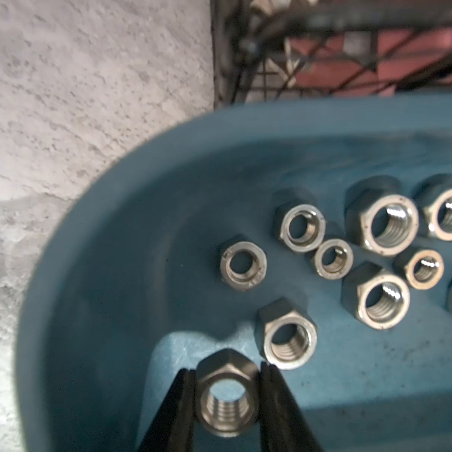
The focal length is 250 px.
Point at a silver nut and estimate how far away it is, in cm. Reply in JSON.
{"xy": [370, 281], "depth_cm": 10.7}
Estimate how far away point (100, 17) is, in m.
0.09
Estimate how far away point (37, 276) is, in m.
0.05
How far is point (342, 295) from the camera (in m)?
0.12
